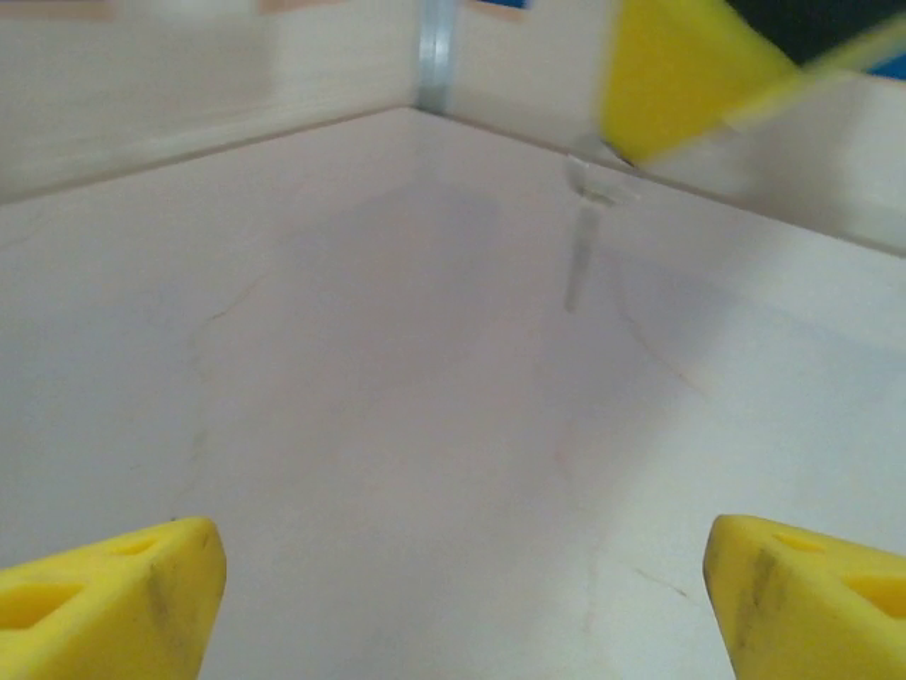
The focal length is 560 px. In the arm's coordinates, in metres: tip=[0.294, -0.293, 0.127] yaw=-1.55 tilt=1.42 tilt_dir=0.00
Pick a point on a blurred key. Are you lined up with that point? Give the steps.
Blurred key: at (579, 262)
Going straight down, the gripper lands: below the picture
Gap right in the picture ≈ 0.103 m
Gap up in the picture ≈ 0.325 m
Picture right, in the arm's axes = (cos(yaw), sin(yaw)) = (cos(-1.55), sin(-1.55)) = (0.021, -1.000)
Picture up, in the arm's axes = (-sin(yaw), cos(yaw)) = (1.000, 0.021)
Move = gap right × picture right + gap up × picture up = 0.103 × (0.021, -1.000) + 0.325 × (1.000, 0.021) = (0.327, -0.096) m
New position = tip + move = (0.294, -0.293) + (0.327, -0.096) = (0.621, -0.389) m
Length of the move = √(0.327² + (-0.096)²) = 0.341 m
Lined up (within 0.02 m)? 0.341 ≥ 0.02, so no
